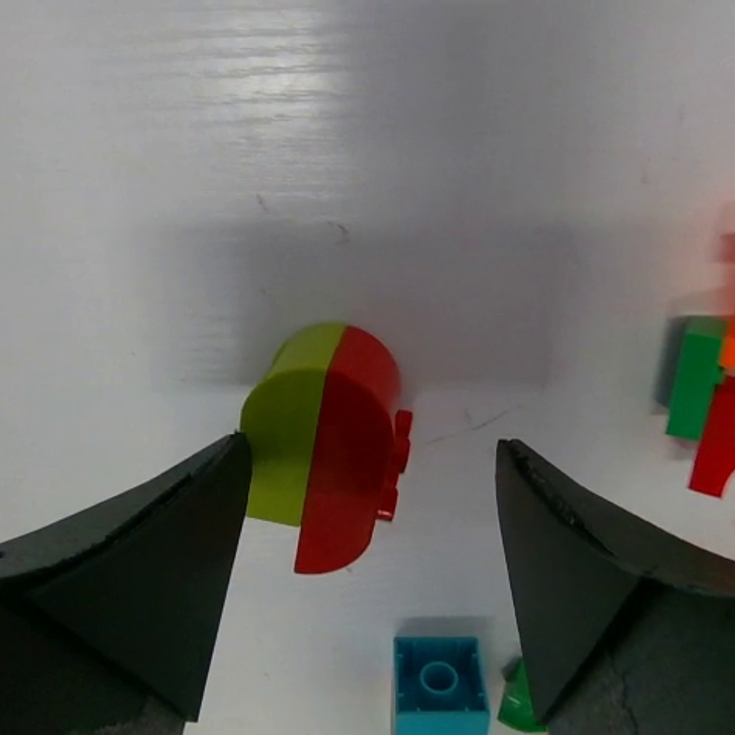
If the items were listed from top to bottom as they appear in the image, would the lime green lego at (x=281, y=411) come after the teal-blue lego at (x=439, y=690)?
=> No
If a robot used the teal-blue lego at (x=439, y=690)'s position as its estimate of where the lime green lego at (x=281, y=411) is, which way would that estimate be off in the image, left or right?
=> Right
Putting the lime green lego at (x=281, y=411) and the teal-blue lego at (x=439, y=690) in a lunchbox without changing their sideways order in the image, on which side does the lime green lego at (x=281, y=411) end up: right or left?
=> Left
